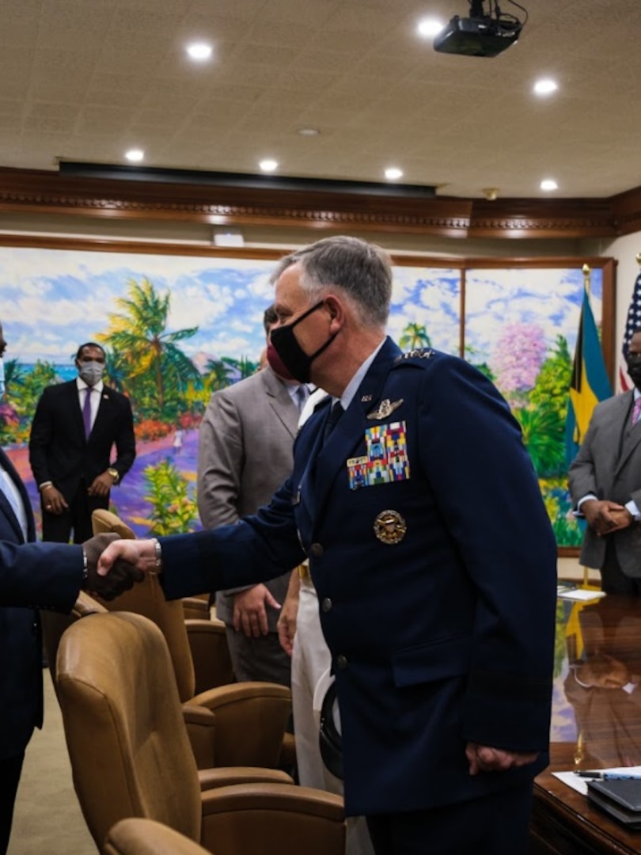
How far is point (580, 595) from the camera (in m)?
3.696
